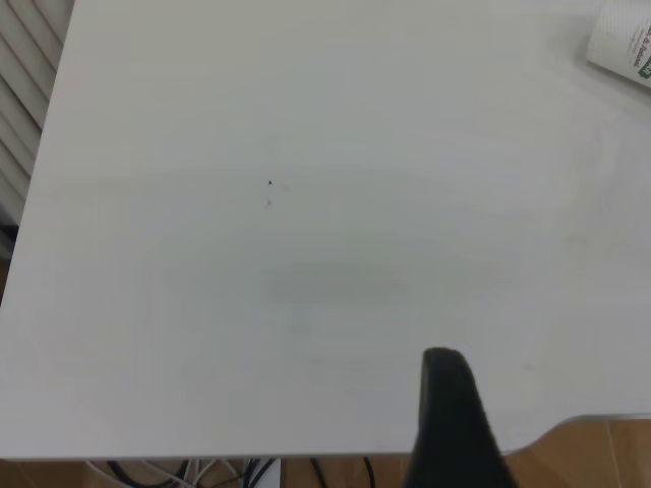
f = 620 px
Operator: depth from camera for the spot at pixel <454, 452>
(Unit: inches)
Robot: 3.5
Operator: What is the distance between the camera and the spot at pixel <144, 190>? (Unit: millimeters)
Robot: 566
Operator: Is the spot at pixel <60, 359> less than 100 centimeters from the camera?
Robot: Yes.
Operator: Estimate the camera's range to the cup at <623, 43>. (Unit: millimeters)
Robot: 536
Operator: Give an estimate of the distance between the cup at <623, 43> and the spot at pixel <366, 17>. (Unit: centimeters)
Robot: 24.6
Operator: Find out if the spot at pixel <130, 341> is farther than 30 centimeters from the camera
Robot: Yes.
